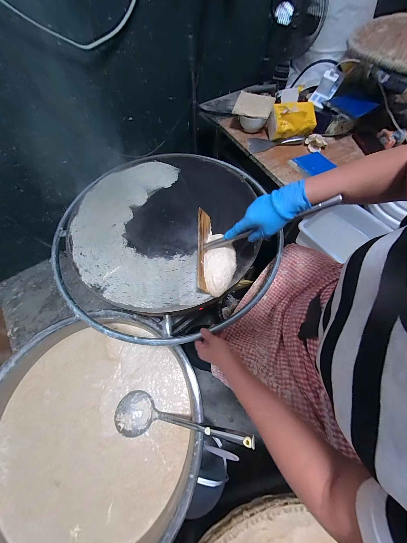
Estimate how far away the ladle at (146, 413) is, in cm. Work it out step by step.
Opposite edges: (114, 423), (254, 437)
Real size ~ 37.3 cm
Size in pixels = sqrt((254 - 114)**2 + (437 - 423)**2) = 141 px
Focal length ~ 190 px
Depth = focal length * real size / size in pixels = 190 * 37.3 / 141 = 50.3 cm
